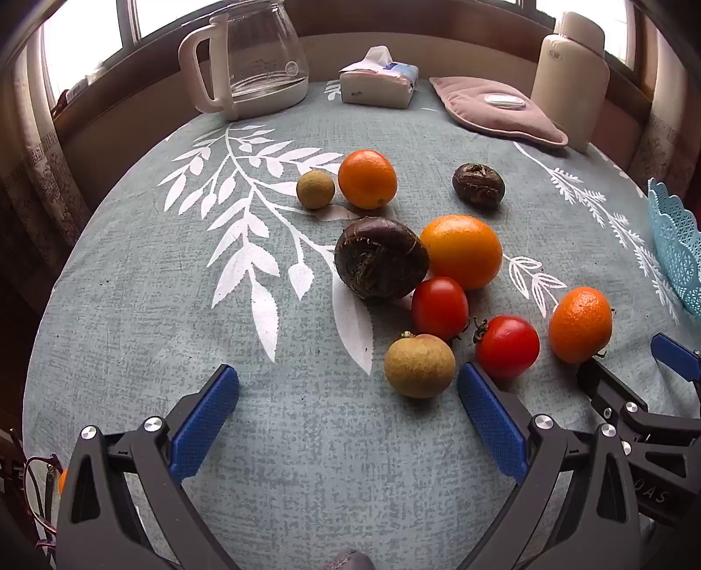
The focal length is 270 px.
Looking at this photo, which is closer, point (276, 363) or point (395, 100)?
point (276, 363)

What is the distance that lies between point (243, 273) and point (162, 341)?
0.061 m

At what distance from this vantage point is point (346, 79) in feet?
0.898

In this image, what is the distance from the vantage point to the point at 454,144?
221 mm

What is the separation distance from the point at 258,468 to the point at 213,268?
11.3 cm

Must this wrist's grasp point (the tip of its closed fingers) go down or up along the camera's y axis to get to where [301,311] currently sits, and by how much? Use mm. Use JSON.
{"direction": "up", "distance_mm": 24}

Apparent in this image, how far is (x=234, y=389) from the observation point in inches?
4.04

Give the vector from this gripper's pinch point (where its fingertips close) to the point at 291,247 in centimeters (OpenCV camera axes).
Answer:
(-3.3, -6.0, 2.4)

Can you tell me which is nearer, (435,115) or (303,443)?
(303,443)

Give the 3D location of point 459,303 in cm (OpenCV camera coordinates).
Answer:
(4.6, 0.6, 10.4)

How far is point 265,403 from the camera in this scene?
0.103 m

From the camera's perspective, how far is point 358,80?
0.271 meters

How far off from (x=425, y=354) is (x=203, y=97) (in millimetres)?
378

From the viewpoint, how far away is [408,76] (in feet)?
0.881

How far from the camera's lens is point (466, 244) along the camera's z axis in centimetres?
11.1

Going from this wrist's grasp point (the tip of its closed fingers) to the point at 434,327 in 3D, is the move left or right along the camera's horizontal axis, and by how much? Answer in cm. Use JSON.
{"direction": "right", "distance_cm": 3.6}

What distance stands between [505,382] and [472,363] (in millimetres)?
24

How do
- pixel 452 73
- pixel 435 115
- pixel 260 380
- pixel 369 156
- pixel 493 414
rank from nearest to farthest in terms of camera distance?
pixel 493 414, pixel 260 380, pixel 369 156, pixel 435 115, pixel 452 73

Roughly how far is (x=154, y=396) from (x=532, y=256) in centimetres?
23.2

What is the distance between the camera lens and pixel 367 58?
30.9 centimetres

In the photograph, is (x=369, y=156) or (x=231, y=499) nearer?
(x=231, y=499)

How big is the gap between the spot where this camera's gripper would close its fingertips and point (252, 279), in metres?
0.067

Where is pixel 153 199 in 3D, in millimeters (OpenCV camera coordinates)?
(-181, -84, 193)

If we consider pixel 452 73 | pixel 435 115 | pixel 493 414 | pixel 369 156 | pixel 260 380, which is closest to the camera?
pixel 493 414

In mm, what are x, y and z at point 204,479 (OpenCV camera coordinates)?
(-60, 79, 81)

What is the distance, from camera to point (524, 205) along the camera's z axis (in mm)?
172

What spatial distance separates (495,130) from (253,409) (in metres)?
0.335
